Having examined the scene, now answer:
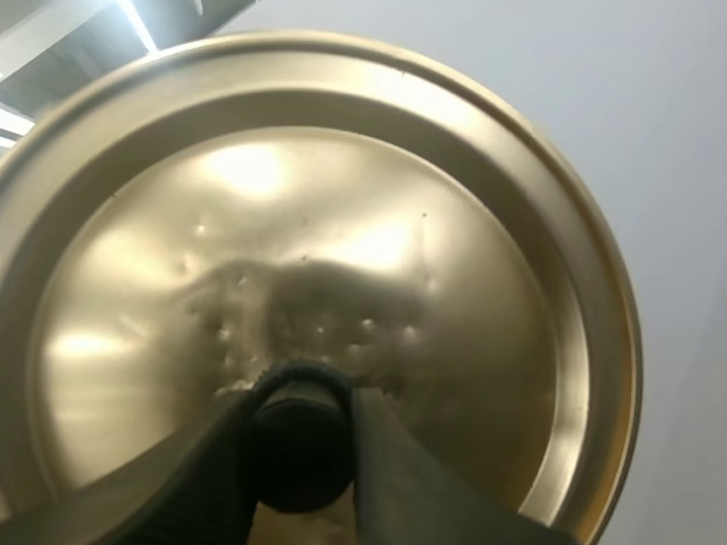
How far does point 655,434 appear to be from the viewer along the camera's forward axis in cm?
50.1

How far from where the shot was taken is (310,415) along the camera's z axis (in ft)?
0.363

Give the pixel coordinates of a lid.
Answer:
[332,208]

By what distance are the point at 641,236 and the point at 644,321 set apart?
0.258 feet

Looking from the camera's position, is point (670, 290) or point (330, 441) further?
point (670, 290)

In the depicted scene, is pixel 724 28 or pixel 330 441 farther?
pixel 724 28

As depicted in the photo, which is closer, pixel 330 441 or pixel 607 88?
pixel 330 441

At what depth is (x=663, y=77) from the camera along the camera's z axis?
1.472 ft

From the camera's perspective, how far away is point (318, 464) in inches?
4.42

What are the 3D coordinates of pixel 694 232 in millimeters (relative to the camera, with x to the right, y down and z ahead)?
(301, -37, 480)

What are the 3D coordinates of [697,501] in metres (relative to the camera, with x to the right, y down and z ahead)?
(0.338, 0.232, 0.524)

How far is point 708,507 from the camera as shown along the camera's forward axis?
52.7cm

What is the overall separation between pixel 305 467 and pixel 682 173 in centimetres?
48.0

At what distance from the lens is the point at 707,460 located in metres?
0.518

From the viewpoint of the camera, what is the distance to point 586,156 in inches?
17.44

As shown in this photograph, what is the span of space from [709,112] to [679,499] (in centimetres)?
37.1

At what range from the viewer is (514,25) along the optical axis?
1.343ft

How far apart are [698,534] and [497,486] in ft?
1.664
